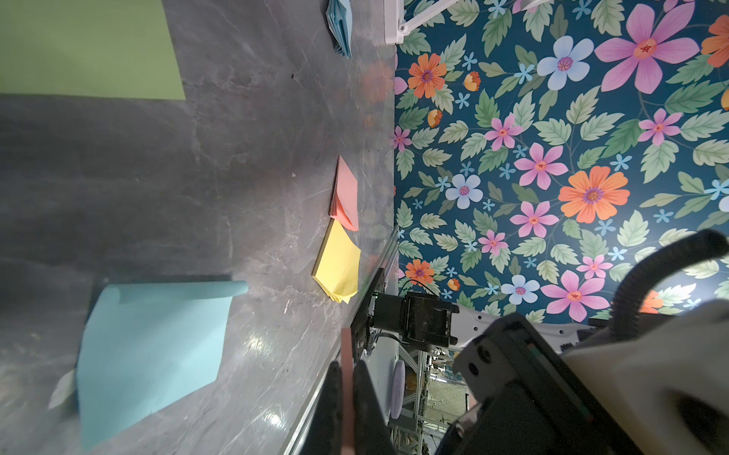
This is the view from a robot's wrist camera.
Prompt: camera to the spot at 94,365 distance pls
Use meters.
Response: 0.103m

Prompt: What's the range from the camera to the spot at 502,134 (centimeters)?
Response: 61.4cm

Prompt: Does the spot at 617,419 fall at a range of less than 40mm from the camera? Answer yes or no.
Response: no

